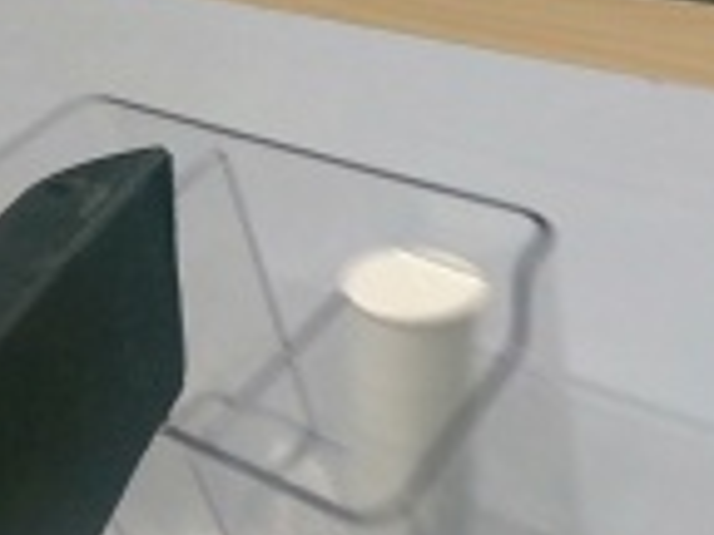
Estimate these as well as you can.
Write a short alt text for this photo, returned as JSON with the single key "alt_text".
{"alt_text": "A white cylinder standing in a clear plastic container on a pale surface, with a dark gripper finger at the left"}
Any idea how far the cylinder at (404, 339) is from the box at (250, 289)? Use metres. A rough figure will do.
about 0.06 meters
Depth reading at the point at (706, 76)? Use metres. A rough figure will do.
about 0.42 meters
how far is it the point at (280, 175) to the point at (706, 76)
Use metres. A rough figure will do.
about 0.26 meters
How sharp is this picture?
Blurry and low in detail
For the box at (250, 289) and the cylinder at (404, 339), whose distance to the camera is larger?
the box
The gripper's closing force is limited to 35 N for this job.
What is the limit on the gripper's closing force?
The gripper's closing force is limited to 35 N.
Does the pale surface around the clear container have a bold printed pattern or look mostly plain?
It looks mostly plain, with no bold printed pattern.
